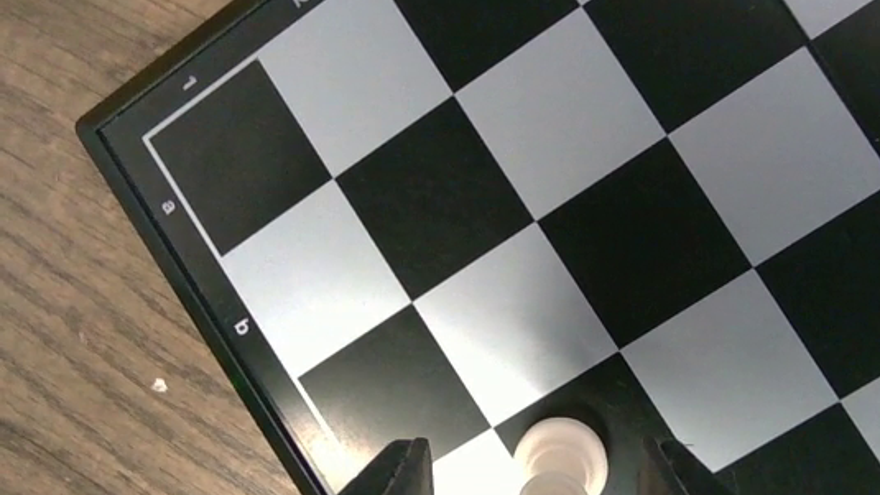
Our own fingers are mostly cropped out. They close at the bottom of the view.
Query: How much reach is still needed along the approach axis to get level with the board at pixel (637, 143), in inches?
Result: 2.2 in
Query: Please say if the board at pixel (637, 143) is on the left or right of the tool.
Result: right
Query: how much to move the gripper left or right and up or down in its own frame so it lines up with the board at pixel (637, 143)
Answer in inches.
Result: 0.8 in right, then 1.4 in up
